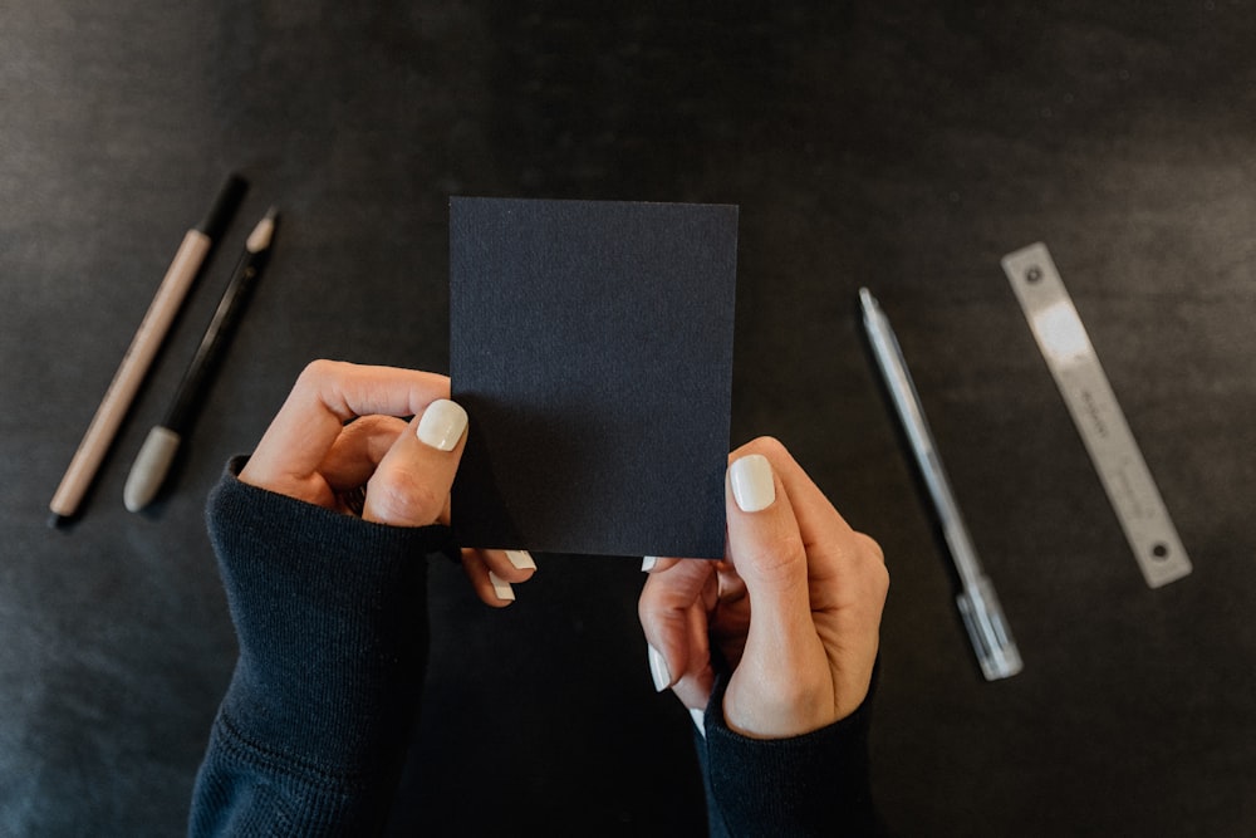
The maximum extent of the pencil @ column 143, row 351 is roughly 15 centimeters.
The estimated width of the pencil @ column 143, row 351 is 1 centimeter.
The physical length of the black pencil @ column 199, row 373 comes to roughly 12 centimeters.
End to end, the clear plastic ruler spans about 13 centimeters.
